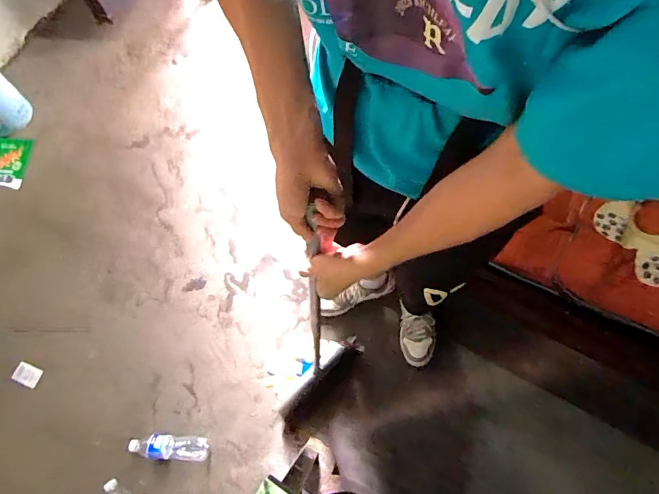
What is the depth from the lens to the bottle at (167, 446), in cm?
114.2
